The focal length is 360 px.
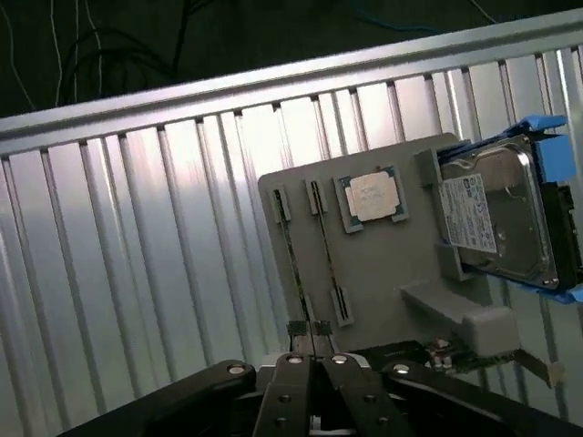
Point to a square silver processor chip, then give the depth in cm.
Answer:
(372,195), 34.4 cm

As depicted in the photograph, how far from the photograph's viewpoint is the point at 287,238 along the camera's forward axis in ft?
1.15

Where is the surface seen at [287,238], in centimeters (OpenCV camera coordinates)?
(-0.3, 1.6, 35.1)

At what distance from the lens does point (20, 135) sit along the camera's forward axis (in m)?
0.36

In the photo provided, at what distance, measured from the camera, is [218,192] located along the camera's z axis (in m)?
0.36

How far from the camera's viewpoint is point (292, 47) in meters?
1.13

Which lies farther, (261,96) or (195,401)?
(261,96)

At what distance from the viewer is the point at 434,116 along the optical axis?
368 millimetres

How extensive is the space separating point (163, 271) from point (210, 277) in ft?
0.16

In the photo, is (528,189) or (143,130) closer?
(528,189)

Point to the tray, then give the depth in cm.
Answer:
(383,272), 35.8 cm

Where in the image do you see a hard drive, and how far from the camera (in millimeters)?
[497,213], 255 millimeters

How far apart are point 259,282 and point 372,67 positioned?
248mm

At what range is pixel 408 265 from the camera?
14.15 inches

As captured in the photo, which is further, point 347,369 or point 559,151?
point 559,151

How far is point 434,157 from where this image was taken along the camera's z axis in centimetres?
32.2

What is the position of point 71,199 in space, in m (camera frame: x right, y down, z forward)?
(-0.221, -0.023, 0.359)

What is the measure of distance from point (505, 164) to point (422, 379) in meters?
0.19

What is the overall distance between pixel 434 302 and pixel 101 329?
0.32 m

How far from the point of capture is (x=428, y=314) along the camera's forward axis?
0.36 metres
